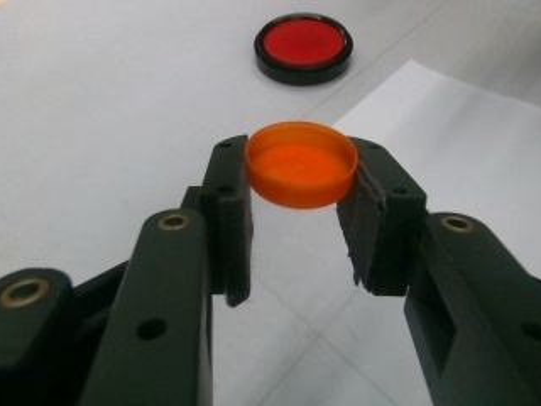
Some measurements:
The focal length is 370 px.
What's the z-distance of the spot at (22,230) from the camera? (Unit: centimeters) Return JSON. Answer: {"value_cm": 19.2}
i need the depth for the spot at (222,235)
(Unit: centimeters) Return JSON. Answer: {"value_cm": 8.0}
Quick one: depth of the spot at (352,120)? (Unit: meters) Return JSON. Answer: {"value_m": 0.230}
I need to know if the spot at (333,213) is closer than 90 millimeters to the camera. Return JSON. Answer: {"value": false}
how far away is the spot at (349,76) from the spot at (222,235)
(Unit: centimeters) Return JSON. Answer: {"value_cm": 20.8}
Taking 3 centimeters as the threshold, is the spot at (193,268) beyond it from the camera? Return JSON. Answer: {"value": true}
